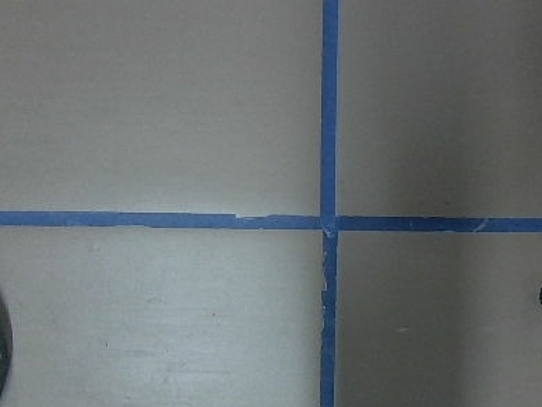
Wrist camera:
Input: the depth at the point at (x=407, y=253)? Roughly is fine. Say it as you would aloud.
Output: Seventeen inches
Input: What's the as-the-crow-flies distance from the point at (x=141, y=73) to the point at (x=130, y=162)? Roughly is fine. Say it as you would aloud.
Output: Two inches
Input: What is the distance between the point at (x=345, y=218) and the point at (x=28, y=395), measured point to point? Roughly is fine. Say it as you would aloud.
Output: Ten inches
